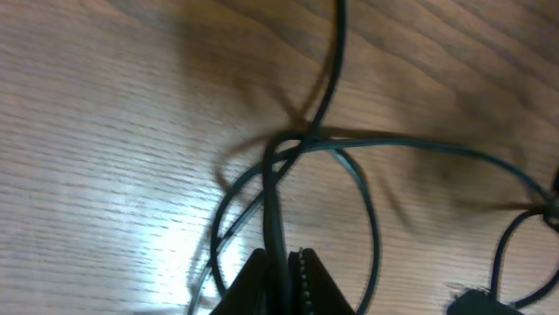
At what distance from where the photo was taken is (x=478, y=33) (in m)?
0.159

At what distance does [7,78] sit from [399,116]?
0.178 meters

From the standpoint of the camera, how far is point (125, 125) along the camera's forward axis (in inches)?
5.34

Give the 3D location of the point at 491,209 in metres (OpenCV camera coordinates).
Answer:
(0.142, 0.035, 0.198)

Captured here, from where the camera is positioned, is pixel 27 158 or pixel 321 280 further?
pixel 27 158

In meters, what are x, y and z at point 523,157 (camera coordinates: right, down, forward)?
(0.158, 0.000, 0.191)

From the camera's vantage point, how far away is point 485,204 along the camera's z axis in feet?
0.641

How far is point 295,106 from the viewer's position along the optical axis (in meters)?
0.150

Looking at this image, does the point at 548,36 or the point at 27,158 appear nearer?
the point at 27,158

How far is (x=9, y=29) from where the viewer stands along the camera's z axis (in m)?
0.117

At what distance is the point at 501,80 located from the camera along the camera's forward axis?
0.171 metres

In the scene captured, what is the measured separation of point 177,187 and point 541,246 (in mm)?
261

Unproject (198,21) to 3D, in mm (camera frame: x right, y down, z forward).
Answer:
(-34, -58, 130)

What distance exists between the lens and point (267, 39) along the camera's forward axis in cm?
13.8

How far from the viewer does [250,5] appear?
0.434ft

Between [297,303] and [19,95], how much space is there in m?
0.136

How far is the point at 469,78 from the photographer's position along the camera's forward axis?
6.53 inches

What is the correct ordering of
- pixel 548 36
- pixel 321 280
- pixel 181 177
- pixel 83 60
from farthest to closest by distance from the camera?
pixel 548 36 → pixel 181 177 → pixel 83 60 → pixel 321 280

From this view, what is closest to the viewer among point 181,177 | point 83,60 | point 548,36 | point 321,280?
point 321,280

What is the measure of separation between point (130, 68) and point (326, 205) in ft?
0.387

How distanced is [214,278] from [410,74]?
0.152 meters

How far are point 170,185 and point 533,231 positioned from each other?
249 mm
